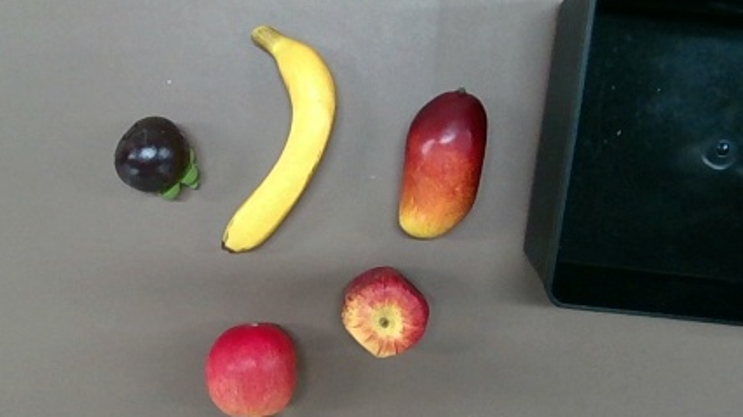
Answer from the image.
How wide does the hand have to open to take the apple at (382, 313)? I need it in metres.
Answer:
The apple at (382, 313): about 0.070 m.
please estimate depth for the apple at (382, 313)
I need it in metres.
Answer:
The camera is 0.532 m from the apple at (382, 313).
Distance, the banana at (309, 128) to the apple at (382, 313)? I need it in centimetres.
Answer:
roughly 15.8 cm
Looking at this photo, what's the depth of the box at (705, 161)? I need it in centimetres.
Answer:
Estimated at 56.2 cm.
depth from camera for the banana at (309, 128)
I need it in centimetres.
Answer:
The depth is 54.3 cm.
